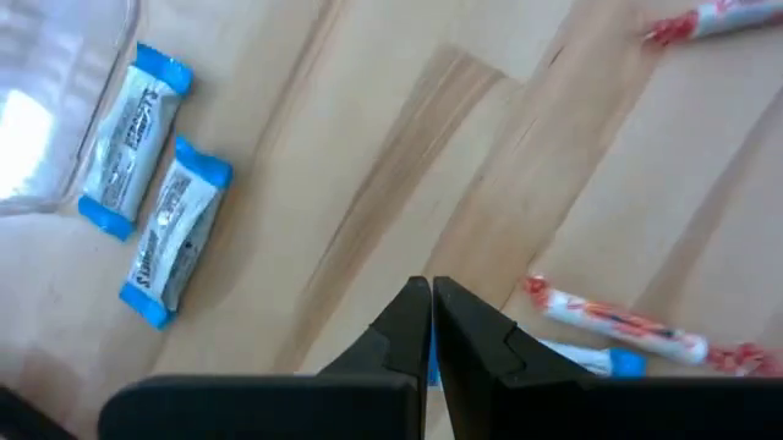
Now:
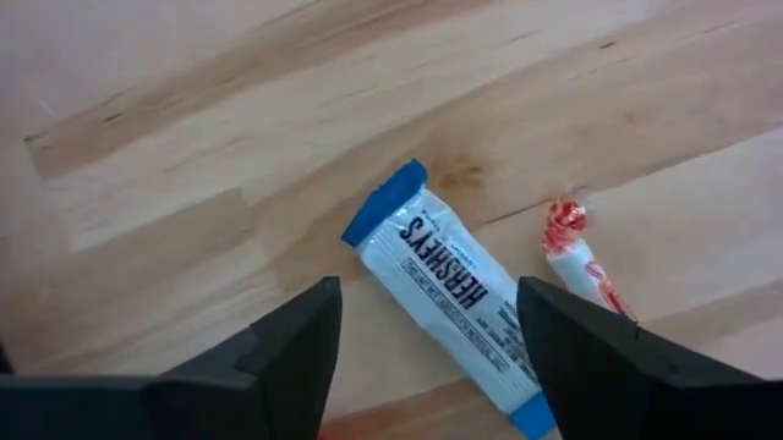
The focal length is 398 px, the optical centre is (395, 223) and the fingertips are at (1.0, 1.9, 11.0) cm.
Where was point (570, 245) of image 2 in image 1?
[549, 300]
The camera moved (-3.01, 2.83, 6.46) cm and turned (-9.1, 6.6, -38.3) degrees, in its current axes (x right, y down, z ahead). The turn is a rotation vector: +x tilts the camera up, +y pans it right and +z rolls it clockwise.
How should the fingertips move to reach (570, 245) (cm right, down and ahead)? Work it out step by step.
Same point in image 1: (549, 300)
Lens distortion: small
Without the rotation = (549, 300) rotated by (9.1, -6.6, 38.3) degrees = (442, 298)
Disparity in x = 442 − 570 = -128 px
Pixels from centre = 442 − 395 = 47 px
Depth = (focal length × move right − pixels from centre × move ahead) / disparity = (398 × (-3.01) − 47 × 6.46) / (-128) = (-1197.98 − 303.62) / (-128) = -1501.6 / (-128) = 11.7 cm
Right of the camera = (x − centre x) × depth / focal length = (570 − 395) × 11.7 / 398 = 5.1 cm
Down from the camera = (y − centre y) × depth / focal length = (245 − 223) × 11.7 / 398 = 0.6 cm
Offset = (right, down, depth) − fingertips = (5.1, 0.6, 11.7) − (1.0, 1.9, 11.0) = (4.1, -1.3, 0.7) cm
If I closed now, would that point be between the fingertips? maybe
